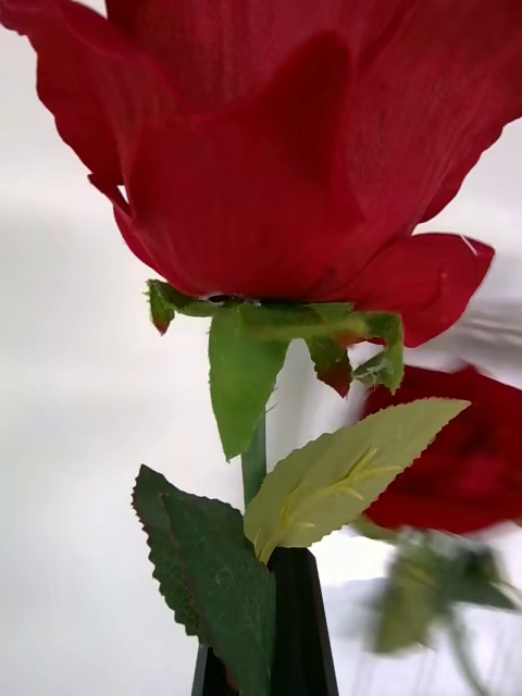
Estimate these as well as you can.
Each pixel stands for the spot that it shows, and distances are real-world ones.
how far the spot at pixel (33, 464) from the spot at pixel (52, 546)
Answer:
about 49 millimeters
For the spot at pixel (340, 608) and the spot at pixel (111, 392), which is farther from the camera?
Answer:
the spot at pixel (340, 608)
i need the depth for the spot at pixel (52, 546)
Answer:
about 236 millimeters
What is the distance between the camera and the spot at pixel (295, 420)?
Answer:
about 253 millimeters
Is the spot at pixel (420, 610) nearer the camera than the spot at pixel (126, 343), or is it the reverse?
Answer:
the spot at pixel (126, 343)
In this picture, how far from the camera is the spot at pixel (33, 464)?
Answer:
about 227 millimeters
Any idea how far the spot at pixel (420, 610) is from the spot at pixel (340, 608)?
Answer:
about 53 millimeters
